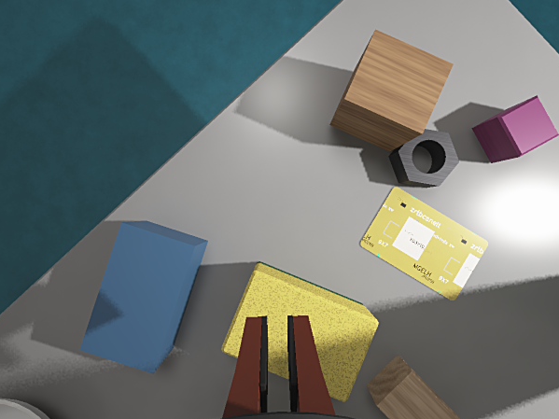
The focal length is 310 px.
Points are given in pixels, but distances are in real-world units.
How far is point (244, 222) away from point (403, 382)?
0.524 feet

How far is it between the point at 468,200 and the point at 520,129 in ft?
0.19

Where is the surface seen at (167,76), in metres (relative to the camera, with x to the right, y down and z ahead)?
(-0.343, -0.406, 0.944)

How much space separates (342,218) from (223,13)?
0.96 m

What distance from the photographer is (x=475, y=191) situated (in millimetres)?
240

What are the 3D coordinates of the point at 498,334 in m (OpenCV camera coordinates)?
(0.171, 0.097, 0.240)

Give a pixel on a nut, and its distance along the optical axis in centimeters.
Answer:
(438,155), 23.0 centimeters

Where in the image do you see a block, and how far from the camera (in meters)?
[144, 295], 0.203 meters

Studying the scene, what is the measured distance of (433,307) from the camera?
0.786 feet

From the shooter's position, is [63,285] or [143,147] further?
[143,147]

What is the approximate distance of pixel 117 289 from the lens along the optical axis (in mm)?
203

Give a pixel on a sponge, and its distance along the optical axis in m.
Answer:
(328,321), 0.201 m

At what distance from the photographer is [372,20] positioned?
0.24 metres

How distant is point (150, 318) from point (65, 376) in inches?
4.19

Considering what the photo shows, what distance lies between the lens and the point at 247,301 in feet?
0.66

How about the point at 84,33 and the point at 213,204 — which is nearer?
the point at 213,204

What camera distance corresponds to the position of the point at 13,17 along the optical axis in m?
0.95

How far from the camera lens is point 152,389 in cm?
24.0

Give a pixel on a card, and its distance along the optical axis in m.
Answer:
(424,244), 0.239 m

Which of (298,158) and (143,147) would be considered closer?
(298,158)

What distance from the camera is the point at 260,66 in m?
0.94
